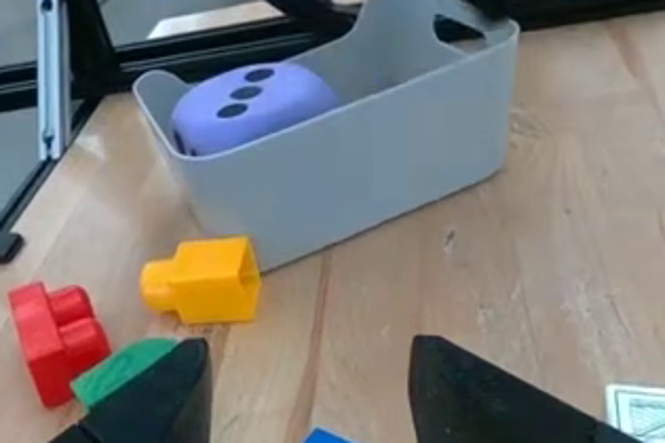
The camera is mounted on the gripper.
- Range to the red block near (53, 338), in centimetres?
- The camera is 32.2 centimetres from the red block near (53, 338).
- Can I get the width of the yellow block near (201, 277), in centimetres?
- Something like 4.3 centimetres.
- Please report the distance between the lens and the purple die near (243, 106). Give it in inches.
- 13.8 inches from the camera.
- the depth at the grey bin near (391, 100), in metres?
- Its depth is about 0.332 metres.
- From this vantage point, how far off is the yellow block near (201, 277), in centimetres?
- About 33.7 centimetres.
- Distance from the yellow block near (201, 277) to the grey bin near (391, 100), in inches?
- Roughly 5.0 inches in a straight line.
